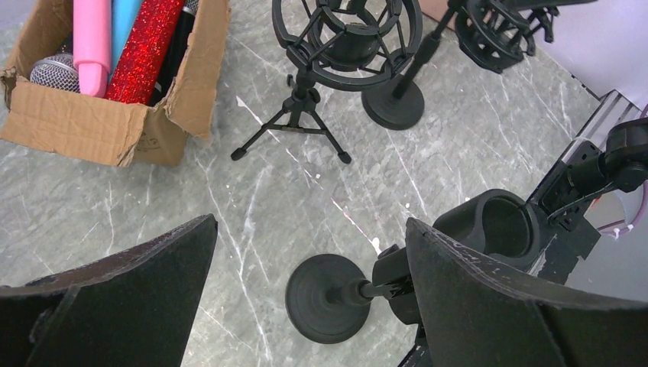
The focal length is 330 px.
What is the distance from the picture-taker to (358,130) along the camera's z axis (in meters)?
0.529

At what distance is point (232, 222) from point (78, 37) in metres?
0.258

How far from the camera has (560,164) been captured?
23.39 inches

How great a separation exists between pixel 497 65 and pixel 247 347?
43.0cm

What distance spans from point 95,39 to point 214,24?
5.35 inches

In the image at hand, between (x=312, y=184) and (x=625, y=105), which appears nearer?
(x=312, y=184)

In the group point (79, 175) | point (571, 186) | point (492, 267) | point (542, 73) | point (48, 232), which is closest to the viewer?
point (492, 267)

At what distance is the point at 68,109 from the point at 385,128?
417 mm

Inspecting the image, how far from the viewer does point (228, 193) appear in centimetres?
44.8

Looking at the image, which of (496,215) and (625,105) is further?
(625,105)

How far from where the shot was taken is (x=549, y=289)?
7.2 centimetres

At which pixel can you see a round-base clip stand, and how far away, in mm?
(328,299), 408 mm

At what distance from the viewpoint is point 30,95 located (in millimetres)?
306

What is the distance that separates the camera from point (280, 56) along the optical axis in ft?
1.801

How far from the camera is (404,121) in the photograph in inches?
21.47

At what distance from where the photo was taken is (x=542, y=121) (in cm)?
62.7

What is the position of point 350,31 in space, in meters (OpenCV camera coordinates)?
(0.016, -0.089, 0.189)

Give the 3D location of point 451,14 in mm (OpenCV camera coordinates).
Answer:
(152, -201, 385)
